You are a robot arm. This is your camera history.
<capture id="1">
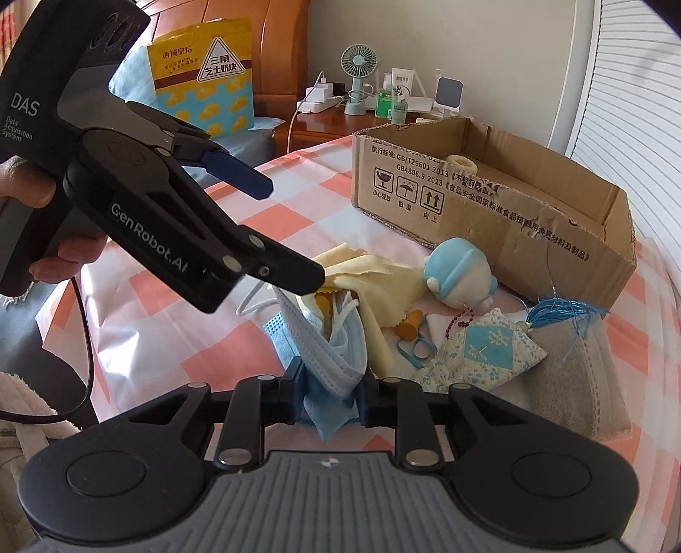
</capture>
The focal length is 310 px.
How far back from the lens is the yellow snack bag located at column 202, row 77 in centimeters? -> Around 58.2 centimetres
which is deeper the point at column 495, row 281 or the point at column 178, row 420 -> The point at column 495, row 281
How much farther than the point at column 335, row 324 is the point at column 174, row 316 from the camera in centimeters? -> Around 7.6 centimetres
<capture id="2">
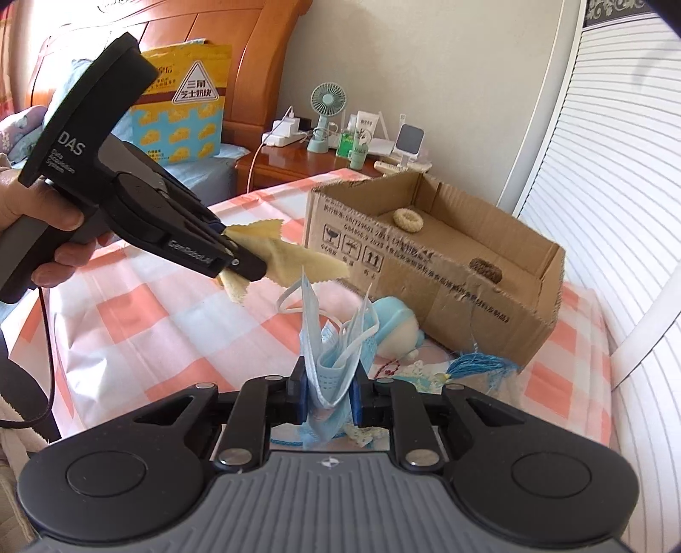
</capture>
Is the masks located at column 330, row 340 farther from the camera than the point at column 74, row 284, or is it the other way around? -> The point at column 74, row 284
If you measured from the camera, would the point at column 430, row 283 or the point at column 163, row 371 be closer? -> The point at column 163, row 371
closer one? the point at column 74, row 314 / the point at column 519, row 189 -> The point at column 74, row 314
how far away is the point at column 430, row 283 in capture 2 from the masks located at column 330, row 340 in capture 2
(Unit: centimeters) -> Around 15.1 centimetres
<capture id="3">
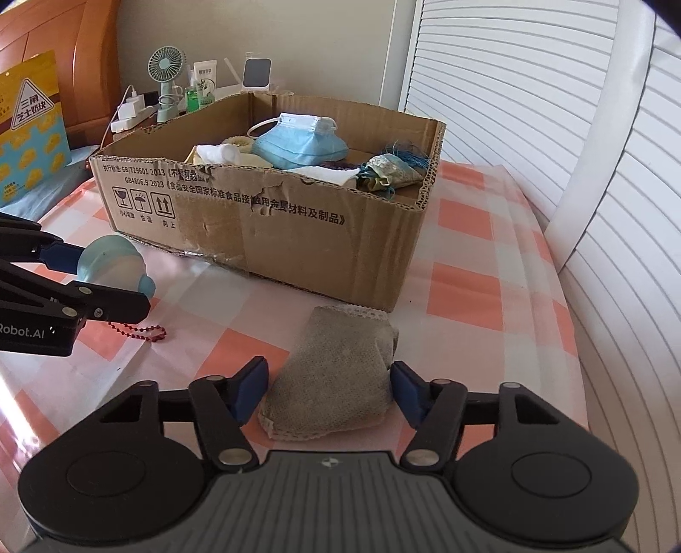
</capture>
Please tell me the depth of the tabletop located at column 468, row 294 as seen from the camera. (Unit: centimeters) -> Around 21.3 centimetres
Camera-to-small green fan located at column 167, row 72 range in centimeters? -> Around 58.6 centimetres
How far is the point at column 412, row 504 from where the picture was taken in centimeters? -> Around 4.4 centimetres
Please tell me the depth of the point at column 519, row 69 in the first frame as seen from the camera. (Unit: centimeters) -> Around 65.9 centimetres
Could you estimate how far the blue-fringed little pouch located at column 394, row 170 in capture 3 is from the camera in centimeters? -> Around 26.3 centimetres
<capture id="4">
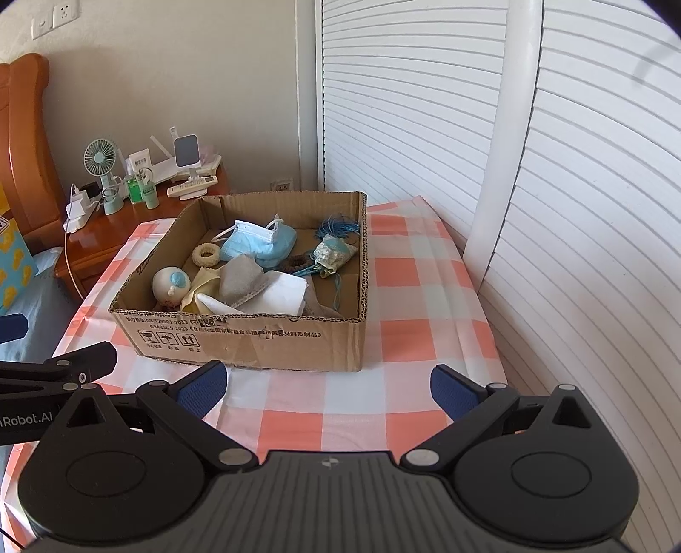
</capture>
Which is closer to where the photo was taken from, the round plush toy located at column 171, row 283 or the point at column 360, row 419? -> The point at column 360, row 419
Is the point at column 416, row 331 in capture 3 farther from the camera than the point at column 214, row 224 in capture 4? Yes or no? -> No
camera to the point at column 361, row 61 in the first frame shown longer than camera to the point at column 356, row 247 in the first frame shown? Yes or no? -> Yes
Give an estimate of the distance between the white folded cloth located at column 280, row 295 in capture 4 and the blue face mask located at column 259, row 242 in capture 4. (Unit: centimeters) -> Around 8.9 centimetres
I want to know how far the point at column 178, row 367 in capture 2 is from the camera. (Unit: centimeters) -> Around 21.2 centimetres
